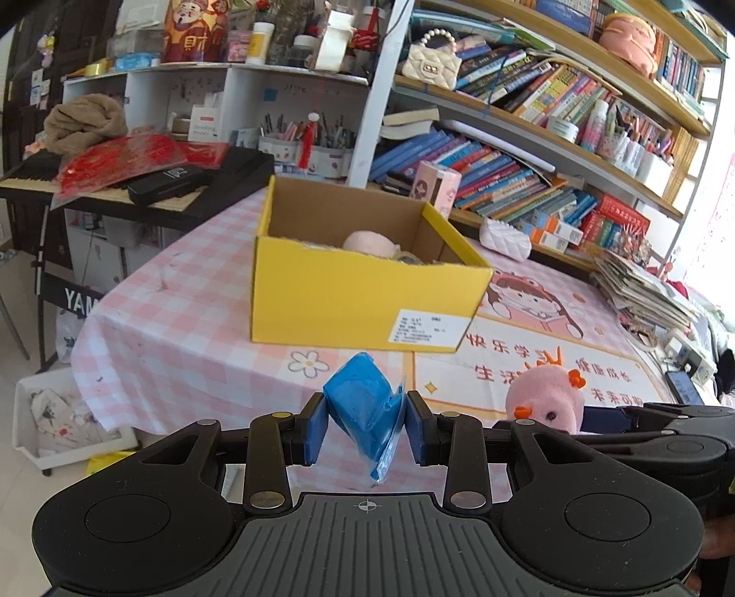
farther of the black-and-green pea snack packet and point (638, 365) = black-and-green pea snack packet not visible
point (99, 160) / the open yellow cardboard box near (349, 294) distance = 797mm
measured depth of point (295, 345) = 344mm
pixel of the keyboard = (178, 203)
